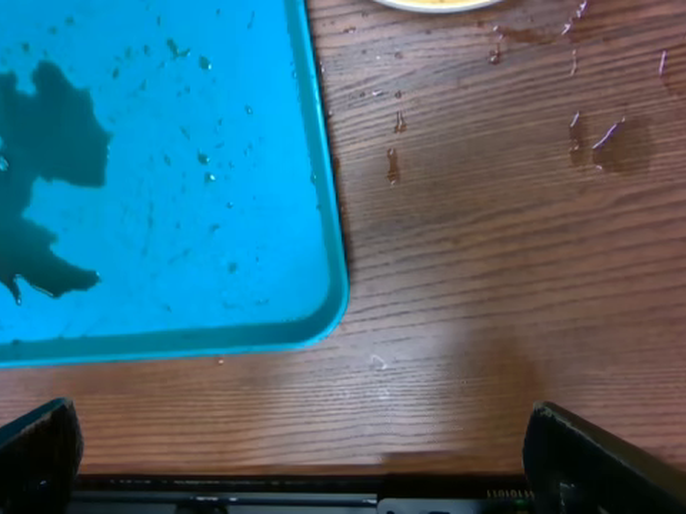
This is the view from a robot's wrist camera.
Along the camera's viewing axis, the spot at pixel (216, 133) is 29.9 cm out.
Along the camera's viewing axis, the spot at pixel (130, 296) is 34.3 cm out.
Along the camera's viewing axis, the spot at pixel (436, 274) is 31.3 cm out.
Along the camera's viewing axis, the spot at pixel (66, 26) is 28.8 cm out.
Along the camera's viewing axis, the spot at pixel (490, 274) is 30.9 cm out.
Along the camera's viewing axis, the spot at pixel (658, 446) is 33.1 cm out.
